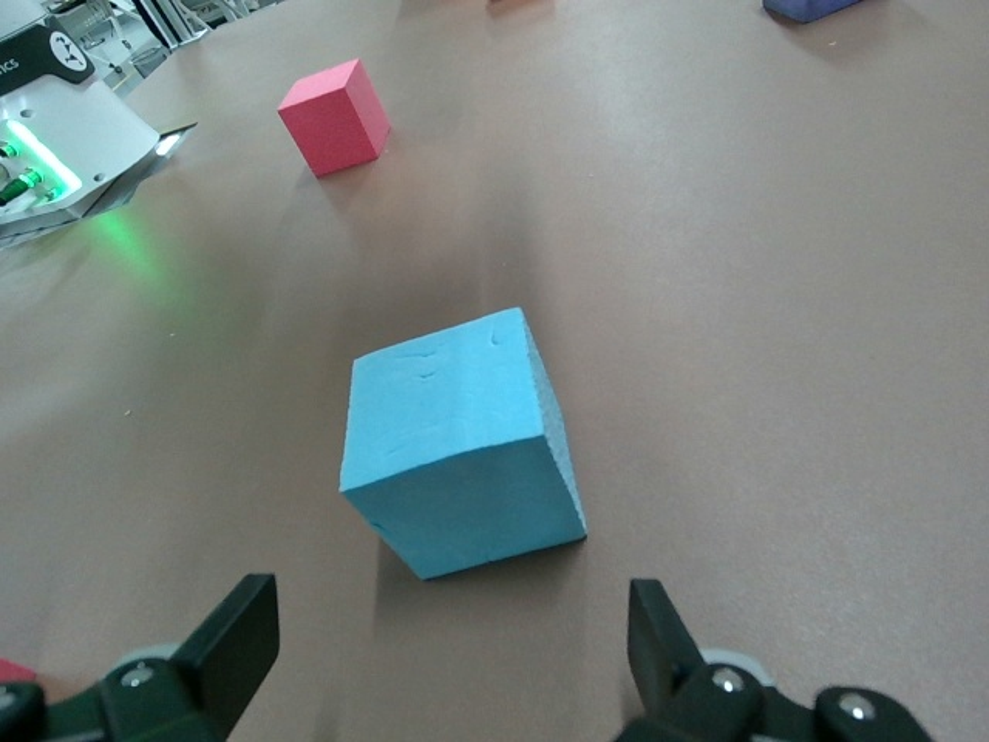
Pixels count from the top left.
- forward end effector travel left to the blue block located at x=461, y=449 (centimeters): 0.9
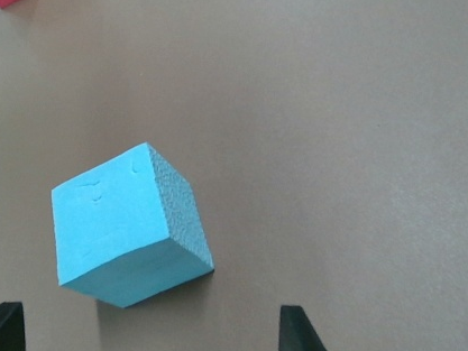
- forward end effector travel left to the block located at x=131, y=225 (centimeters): 4.9
